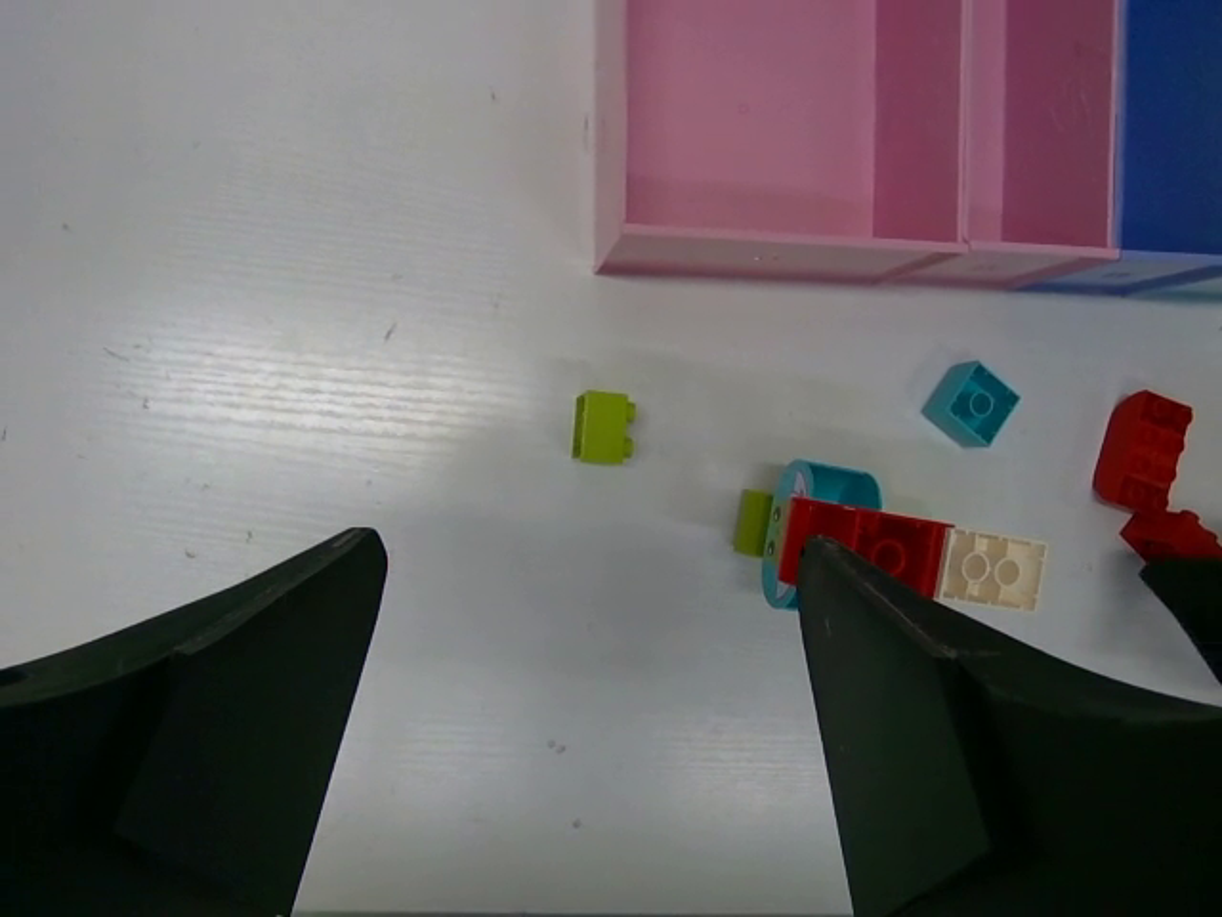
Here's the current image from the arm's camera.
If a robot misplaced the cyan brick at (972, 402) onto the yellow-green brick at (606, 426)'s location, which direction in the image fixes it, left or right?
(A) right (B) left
A

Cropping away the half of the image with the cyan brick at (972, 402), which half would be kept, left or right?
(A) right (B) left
B

